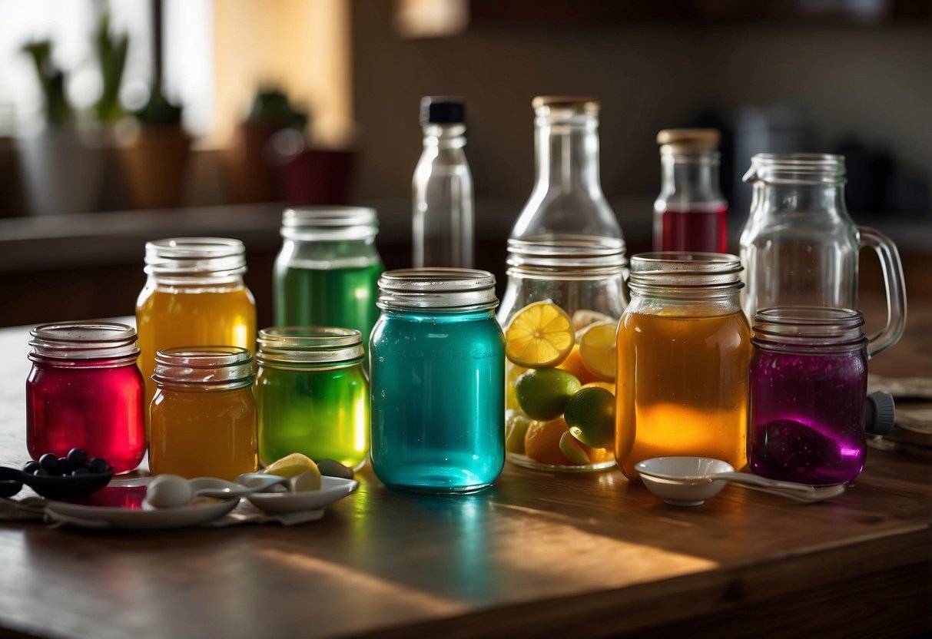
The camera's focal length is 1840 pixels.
(1) What is the distance between the jar of fruit at pixel (562, 350) and the yellow liquid jar at pixel (682, 360), measured point to point, in m? Roughly is fine.
Solution: 0.1 meters.
(2) Tell me how far into the scene the glass pitcher at pixel (812, 242) sits, measured from the camera.
A) 1.4 meters
B) 2.6 meters
Solution: A
(3) Need depth of the teal liquid jar at pixel (438, 382) from the camera.
A) 1.2 meters
B) 0.7 meters
C) 2.1 meters
Solution: A
(4) The yellow liquid jar at pixel (682, 360) — depth?
A) 1.2 meters
B) 0.3 meters
C) 0.7 meters
Solution: A
(5) The white ceramic spoon at pixel (713, 479) is how far from the camera?
A) 0.7 meters
B) 2.2 meters
C) 1.2 meters
Solution: C
(6) How much is the distance from the teal liquid jar at pixel (438, 382) to the white ceramic spoon at pixel (713, 479)?
A) 0.3 meters
B) 0.2 meters
Solution: B
(7) For this image, determine the depth of the jar of fruit at pixel (562, 350).
A) 2.7 meters
B) 5.6 meters
C) 1.3 meters
D) 11.6 meters
Solution: C
